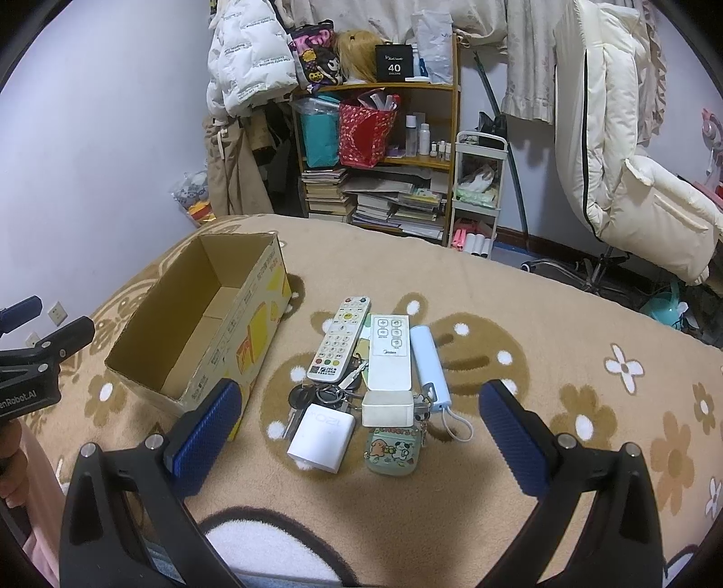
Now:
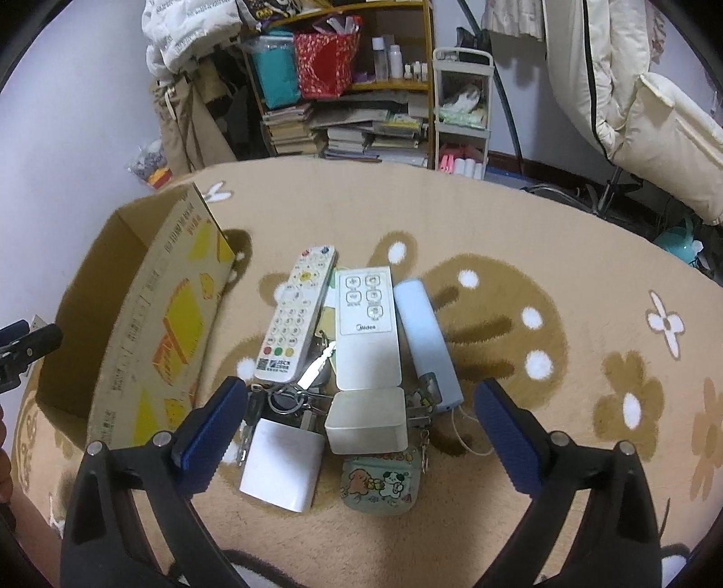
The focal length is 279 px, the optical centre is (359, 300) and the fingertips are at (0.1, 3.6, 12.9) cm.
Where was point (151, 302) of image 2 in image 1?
[244, 311]
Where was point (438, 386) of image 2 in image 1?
[435, 392]
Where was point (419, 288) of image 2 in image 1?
[427, 332]
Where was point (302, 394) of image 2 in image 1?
[340, 392]
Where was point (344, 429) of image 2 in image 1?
[374, 407]
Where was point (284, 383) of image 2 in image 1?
[330, 383]
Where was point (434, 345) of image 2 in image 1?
[434, 369]
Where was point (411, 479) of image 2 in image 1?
[414, 448]
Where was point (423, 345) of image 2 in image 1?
[427, 368]
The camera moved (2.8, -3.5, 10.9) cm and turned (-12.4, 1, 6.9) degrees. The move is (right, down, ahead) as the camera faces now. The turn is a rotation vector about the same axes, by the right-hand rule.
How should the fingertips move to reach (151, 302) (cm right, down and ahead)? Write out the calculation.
In image 1: (244, 311)
Lens distortion: too large to triangulate
Estimated depth ≈ 17.0 cm
Right of the camera ≈ -16.0 cm
Down from the camera ≈ 0.1 cm
From the fingertips = (right, down, depth) - fingertips = (-16.0, 0.1, 17.0) - (0.1, 3.6, 12.9) = (-16.1, -3.5, 4.1) cm
Between the fingers? no
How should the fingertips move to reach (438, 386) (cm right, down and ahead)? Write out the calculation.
In image 1: (435, 392)
Lens distortion: small
Corrected for the turn = (435, 392) rotated by (12.4, -1, -6.9) degrees = (433, 320)
Shift in y = 320 - 386 = -66 px
Pixels from centre = 320 - 300 = 20 px
Depth = (focal length · move down - pixels from centre · move ahead) / shift = (279 · (-3.5) - 20 · 10.9) / (-66) = (-976.5 - 218) / (-66) = -1194.5 / (-66) = 18.1 cm
Right of the camera ≈ 5.4 cm
Down from the camera ≈ 5.9 cm
From the fingertips = (right, down, depth) - fingertips = (5.4, 5.9, 18.1) - (0.1, 3.6, 12.9) = (5.3, 2.3, 5.2) cm
Between the fingers? no
